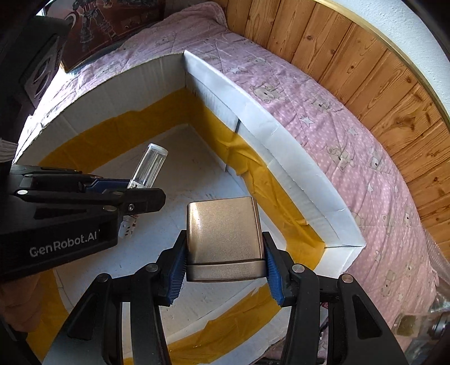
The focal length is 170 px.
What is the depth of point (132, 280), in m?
0.06
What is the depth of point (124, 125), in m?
0.15
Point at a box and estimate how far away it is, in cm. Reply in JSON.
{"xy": [281, 157], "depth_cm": 10.8}
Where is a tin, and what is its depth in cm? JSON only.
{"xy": [225, 236], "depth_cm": 9.9}
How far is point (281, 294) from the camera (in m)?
0.06
